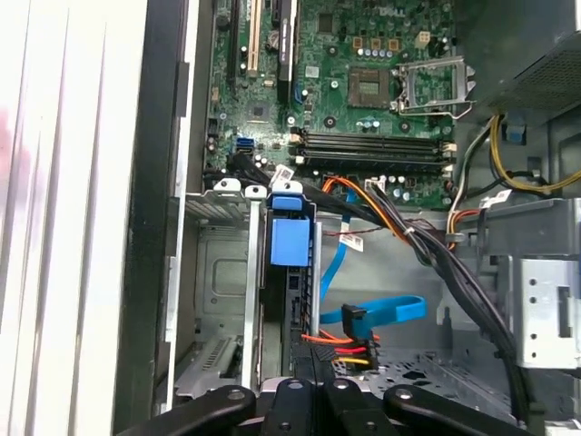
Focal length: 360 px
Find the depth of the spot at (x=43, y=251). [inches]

13.8

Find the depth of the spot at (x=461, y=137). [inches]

14.5

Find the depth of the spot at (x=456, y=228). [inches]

13.0

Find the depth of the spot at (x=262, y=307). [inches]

8.1

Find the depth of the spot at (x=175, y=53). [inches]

7.6

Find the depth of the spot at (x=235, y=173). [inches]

12.0

